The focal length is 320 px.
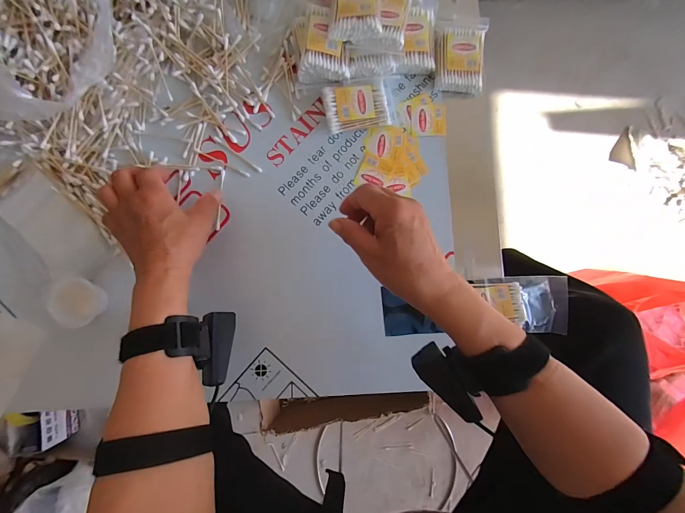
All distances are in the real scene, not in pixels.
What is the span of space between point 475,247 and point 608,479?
0.235m

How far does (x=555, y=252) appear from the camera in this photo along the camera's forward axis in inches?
42.28

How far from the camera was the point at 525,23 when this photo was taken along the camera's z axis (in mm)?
913

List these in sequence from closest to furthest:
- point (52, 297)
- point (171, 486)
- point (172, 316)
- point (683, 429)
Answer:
point (171, 486)
point (172, 316)
point (52, 297)
point (683, 429)

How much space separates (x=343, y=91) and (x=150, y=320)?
31.7 cm

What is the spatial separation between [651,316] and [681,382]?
0.420 ft

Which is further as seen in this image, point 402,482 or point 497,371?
point 402,482

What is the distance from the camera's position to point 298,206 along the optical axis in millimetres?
388

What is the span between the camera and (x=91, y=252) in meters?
0.358

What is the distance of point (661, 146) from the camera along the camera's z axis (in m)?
0.844

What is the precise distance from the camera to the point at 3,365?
36.5 cm

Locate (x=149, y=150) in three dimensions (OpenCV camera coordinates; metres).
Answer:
(-0.235, -0.129, 0.385)

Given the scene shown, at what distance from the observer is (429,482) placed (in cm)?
78.5

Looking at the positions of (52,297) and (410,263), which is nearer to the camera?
(410,263)

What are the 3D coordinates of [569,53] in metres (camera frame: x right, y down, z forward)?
(0.658, -0.588, 0.919)

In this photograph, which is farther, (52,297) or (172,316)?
(52,297)

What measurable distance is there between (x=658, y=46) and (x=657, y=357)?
2.950ft

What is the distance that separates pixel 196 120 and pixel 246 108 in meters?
0.062

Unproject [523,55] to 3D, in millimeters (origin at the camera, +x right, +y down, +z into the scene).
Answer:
(543, -605, 954)

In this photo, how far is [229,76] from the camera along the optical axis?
38.2cm

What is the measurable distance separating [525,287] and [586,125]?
79.4 cm

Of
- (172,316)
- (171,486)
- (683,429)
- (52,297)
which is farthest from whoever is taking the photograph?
(683,429)

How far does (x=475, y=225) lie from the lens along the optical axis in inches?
15.06
